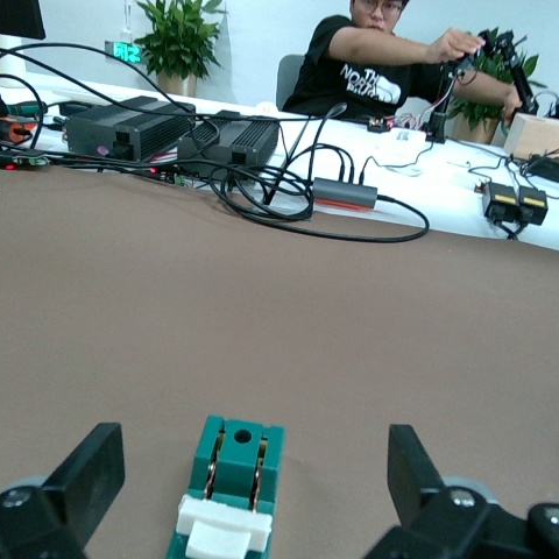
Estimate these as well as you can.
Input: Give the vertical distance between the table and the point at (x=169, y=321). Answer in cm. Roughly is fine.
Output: ~0 centimetres
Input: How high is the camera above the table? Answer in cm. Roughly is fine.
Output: ~23 centimetres
